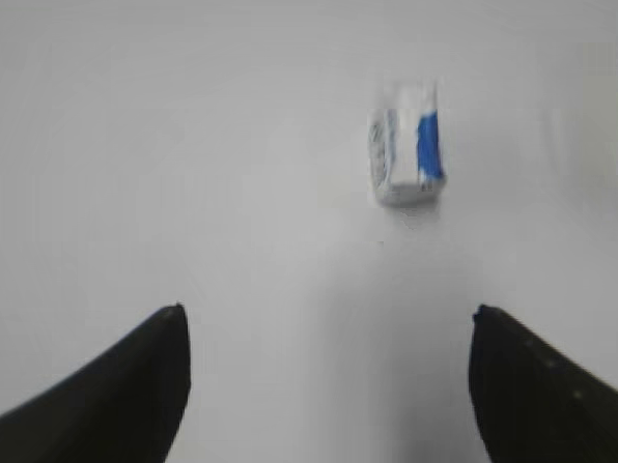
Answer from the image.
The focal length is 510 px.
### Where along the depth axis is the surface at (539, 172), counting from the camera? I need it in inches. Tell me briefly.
The camera is 15 inches from the surface at (539, 172).

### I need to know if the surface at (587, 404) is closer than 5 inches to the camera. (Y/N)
Y

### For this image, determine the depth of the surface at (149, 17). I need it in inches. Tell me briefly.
17 inches or so.

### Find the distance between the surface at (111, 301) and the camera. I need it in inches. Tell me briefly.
About 16 inches.

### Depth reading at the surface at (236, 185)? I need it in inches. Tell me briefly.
Maybe 16 inches.

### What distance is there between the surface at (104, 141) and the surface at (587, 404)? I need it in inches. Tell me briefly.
The distance is about 17 inches.

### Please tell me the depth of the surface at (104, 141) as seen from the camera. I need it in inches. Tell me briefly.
Looks like 17 inches.

